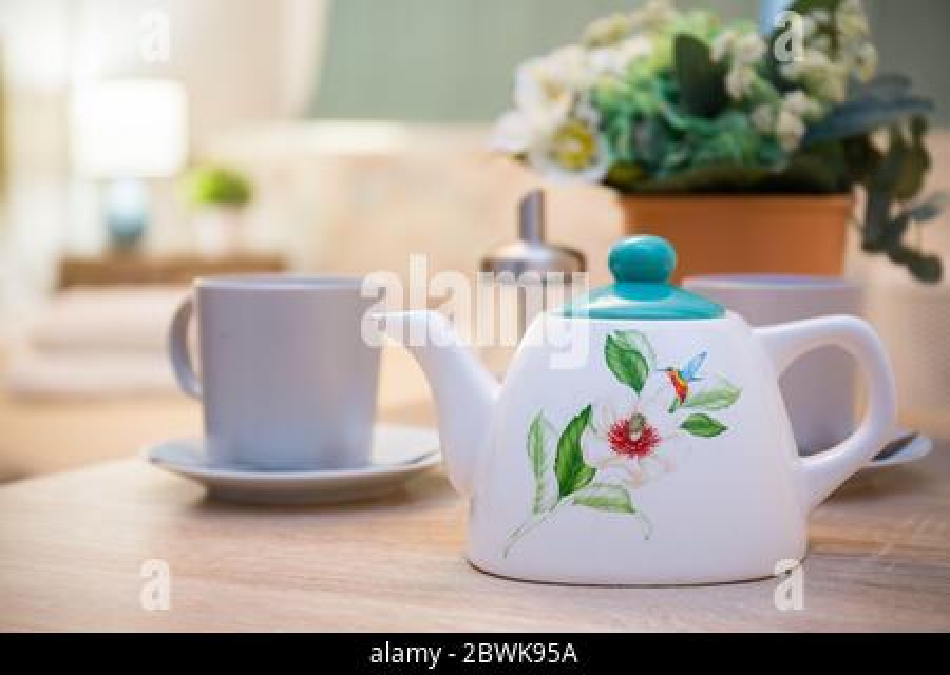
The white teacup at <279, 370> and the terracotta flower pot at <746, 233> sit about 33.4 centimeters from each other.
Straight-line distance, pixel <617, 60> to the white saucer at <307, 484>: 37.1 centimeters.
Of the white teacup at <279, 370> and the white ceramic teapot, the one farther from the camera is the white teacup.
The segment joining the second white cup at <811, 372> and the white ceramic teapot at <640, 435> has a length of 21.9 centimeters.
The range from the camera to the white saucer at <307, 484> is 111.3 centimeters.
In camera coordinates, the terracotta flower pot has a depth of 133.0 centimeters.
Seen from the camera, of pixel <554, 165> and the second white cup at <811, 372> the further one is pixel <554, 165>.
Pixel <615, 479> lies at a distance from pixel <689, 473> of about 3.1 centimeters.
